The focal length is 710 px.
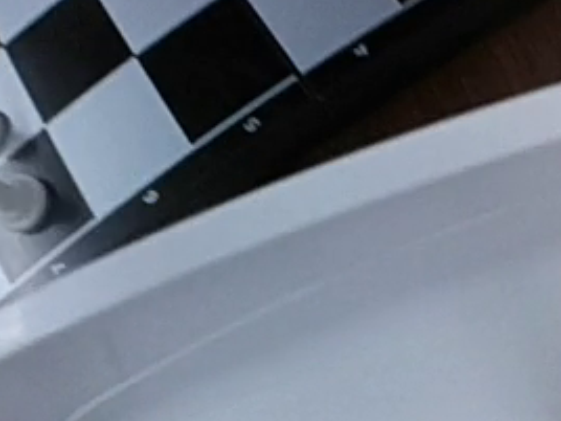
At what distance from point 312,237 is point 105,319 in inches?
1.47

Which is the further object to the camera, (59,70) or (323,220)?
(59,70)

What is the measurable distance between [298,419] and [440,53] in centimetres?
10.2

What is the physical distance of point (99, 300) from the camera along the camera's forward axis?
11.1 cm

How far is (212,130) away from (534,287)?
0.092 metres

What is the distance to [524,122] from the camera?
4.05 inches

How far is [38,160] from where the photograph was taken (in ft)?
0.623

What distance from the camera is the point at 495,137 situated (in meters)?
0.103

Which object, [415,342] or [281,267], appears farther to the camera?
[415,342]

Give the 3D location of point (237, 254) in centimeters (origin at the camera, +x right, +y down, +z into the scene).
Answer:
(-0.7, 0.7, 10.9)

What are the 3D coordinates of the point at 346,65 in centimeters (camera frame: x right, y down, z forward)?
(1.6, -3.7, 17.8)

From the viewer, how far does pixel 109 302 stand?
11.1cm

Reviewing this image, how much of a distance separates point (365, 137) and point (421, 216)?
80 millimetres

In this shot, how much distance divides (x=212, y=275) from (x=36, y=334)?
0.032 metres

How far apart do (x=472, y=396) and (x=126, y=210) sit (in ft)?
0.332

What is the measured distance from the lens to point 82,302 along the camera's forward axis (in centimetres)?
11.2

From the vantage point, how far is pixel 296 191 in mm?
108

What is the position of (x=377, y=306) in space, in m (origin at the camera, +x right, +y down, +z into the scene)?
(0.025, 0.024, 0.178)

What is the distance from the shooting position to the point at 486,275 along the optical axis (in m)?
0.175

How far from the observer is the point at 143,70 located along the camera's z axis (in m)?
0.187

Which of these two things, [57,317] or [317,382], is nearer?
[57,317]
